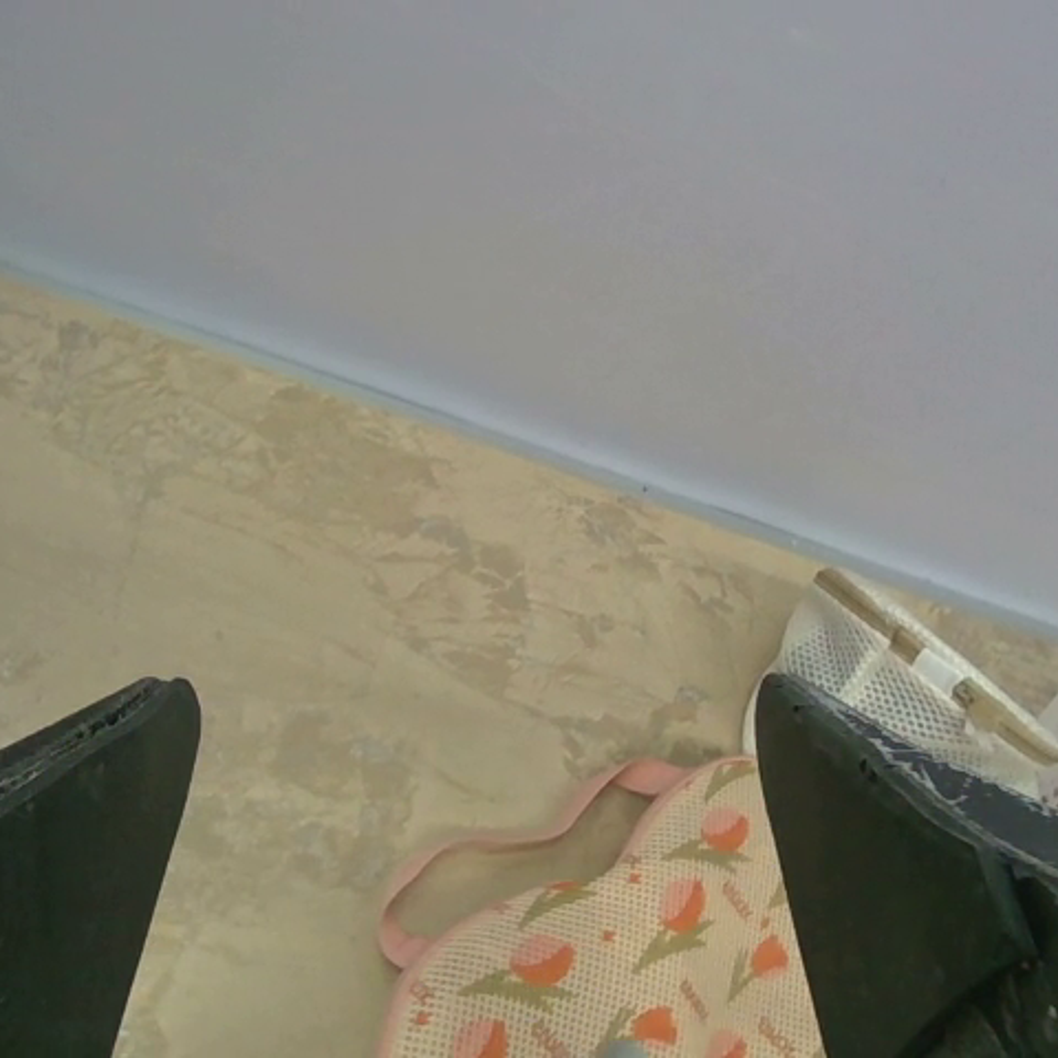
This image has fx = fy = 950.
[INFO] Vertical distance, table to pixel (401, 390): 0.00 m.
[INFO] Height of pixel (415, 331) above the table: 0.05 m.
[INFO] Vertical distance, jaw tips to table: 0.32 m.
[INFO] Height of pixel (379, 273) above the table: 0.08 m.
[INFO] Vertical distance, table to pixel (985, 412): 0.15 m.
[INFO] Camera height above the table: 0.45 m.
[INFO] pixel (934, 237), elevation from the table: 0.24 m.
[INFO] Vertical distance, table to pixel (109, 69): 0.14 m.
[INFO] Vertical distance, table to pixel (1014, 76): 0.32 m.
